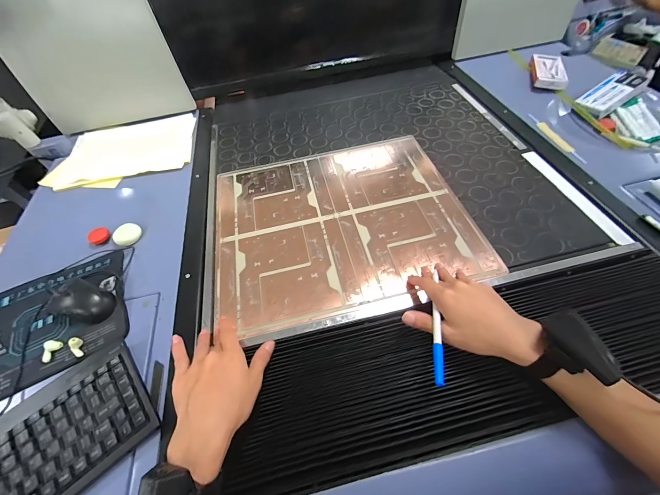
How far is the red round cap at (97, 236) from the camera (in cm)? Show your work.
Endpoints: (87, 236), (110, 236)
Real size ~ 4.9 cm
Size in pixels = 110 - 87 = 23 px
Focal length ~ 290 px
Distance = focal length * real size / size in pixels = 290 * 4.9 / 23 = 61.8 cm
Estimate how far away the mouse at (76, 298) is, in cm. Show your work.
Endpoints: (52, 293), (114, 310)
Real size ~ 10.2 cm
Size in pixels = sqrt((114 - 52)**2 + (310 - 293)**2) = 64 px
Distance = focal length * real size / size in pixels = 290 * 10.2 / 64 = 46.2 cm
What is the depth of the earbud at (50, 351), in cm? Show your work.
Endpoints: (61, 341), (42, 362)
Real size ~ 4.2 cm
Size in pixels = sqrt((61 - 42)**2 + (362 - 341)**2) = 28 px
Distance = focal length * real size / size in pixels = 290 * 4.2 / 28 = 43.5 cm
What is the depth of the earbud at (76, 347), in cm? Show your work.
Endpoints: (76, 337), (76, 357)
Real size ~ 3.0 cm
Size in pixels = 357 - 337 = 20 px
Distance = focal length * real size / size in pixels = 290 * 3.0 / 20 = 43.5 cm
